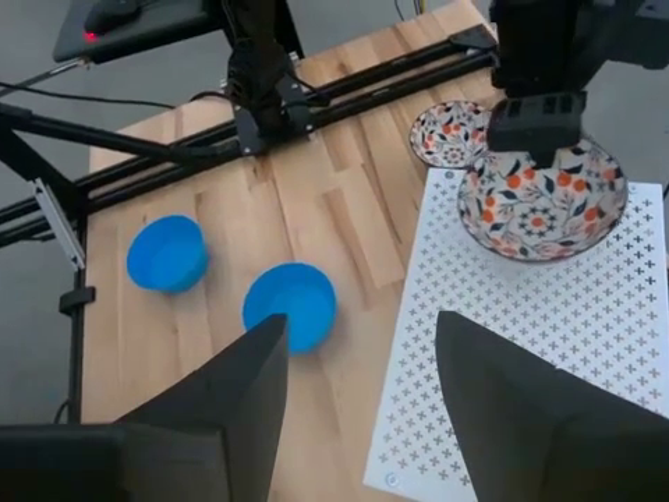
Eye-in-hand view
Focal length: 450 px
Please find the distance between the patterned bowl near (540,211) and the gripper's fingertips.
34.0 cm.
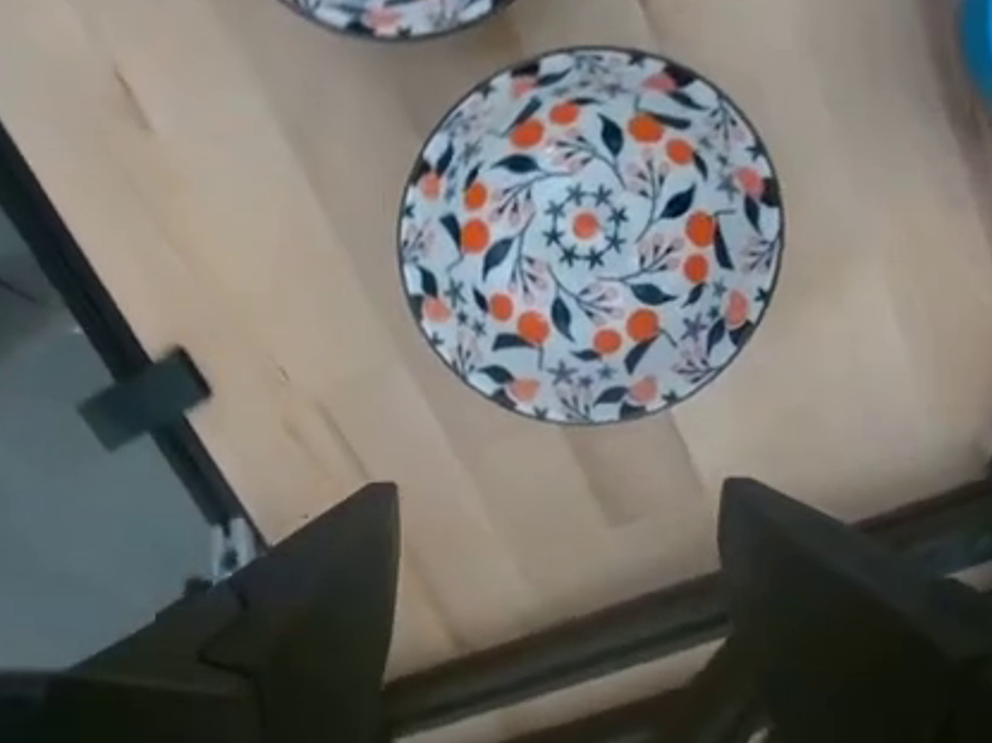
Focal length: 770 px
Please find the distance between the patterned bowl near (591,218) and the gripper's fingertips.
19.6 cm.
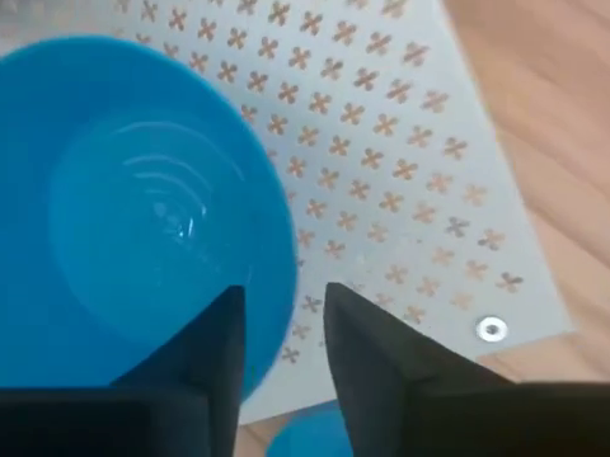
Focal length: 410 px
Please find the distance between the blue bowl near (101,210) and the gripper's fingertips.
8.1 cm.
